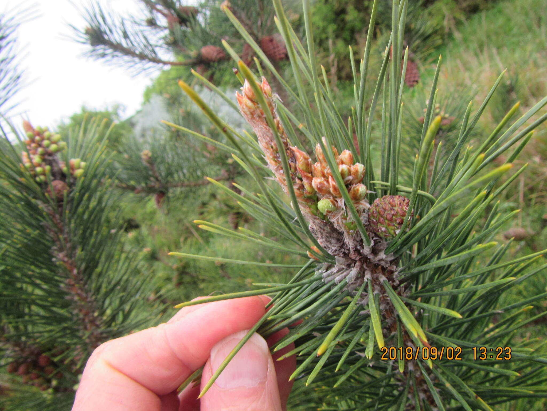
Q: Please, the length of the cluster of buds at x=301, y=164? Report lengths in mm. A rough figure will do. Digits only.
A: 46
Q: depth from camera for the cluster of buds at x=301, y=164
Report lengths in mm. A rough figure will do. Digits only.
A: 100
